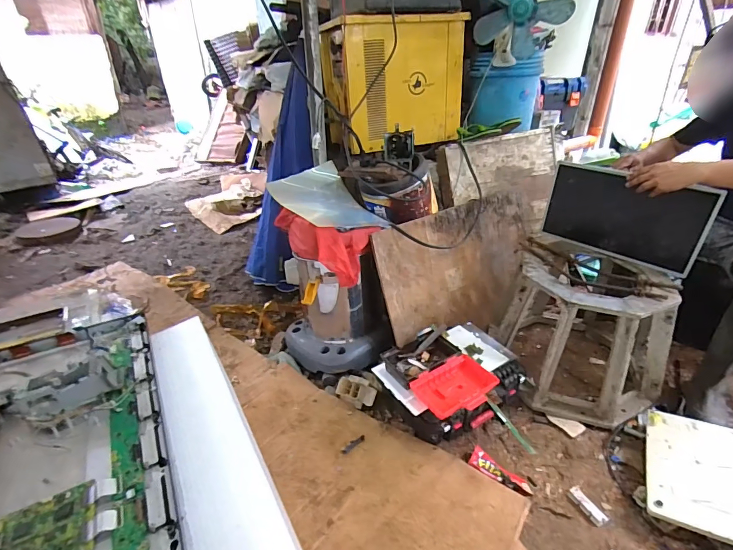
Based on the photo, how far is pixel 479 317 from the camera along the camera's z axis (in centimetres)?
143.9

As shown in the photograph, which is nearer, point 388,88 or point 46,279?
point 388,88

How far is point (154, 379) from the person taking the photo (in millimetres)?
810

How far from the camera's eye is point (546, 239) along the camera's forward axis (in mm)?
1550

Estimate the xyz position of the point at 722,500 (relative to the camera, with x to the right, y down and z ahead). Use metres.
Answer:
(0.758, 0.481, 0.837)

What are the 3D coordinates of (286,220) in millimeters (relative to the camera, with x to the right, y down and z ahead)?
(-277, -191, 1369)

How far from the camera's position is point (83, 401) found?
754 millimetres

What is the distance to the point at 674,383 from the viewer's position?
4.025ft

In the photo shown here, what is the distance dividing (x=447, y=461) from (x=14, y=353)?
3.452 feet

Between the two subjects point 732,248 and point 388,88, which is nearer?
point 732,248

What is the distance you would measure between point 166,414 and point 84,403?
0.167m

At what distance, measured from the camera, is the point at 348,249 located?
3.773 feet

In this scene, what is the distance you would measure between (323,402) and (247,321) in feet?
1.928

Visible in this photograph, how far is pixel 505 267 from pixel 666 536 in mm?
872

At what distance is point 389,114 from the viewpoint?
1483 millimetres

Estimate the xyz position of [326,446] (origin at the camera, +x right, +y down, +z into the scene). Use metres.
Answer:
(-0.110, 0.467, 1.070)

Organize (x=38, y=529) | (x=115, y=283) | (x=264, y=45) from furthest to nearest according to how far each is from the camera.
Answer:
(x=264, y=45) > (x=115, y=283) > (x=38, y=529)

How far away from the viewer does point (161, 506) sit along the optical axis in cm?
57.3

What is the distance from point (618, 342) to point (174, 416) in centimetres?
106.4

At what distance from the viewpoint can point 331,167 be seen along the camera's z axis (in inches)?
54.79

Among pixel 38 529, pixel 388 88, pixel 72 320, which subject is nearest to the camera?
pixel 38 529

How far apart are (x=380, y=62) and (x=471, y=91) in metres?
0.443

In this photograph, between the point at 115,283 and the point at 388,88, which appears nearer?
the point at 388,88
